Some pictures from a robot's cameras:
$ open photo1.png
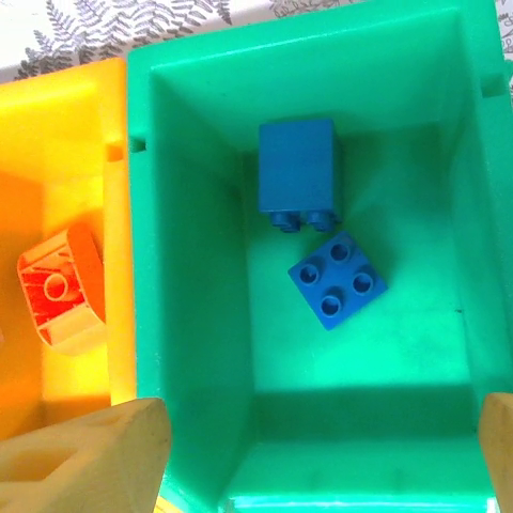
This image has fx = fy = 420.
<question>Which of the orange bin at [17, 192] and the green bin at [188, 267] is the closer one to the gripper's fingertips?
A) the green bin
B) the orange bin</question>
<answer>A) the green bin</answer>
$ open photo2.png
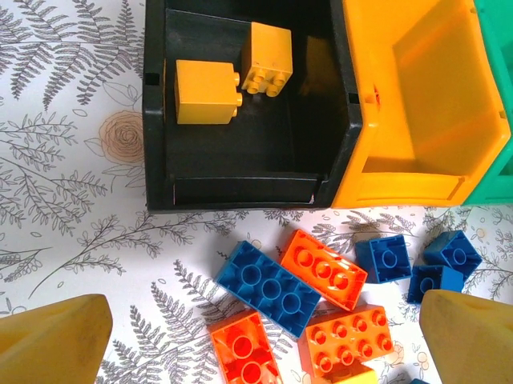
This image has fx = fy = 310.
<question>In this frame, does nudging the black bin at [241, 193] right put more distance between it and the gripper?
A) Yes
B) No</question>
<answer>B) No</answer>
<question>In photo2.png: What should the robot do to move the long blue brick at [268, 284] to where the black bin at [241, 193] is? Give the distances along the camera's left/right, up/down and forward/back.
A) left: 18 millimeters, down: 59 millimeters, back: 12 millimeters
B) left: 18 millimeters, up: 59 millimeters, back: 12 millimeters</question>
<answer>B) left: 18 millimeters, up: 59 millimeters, back: 12 millimeters</answer>
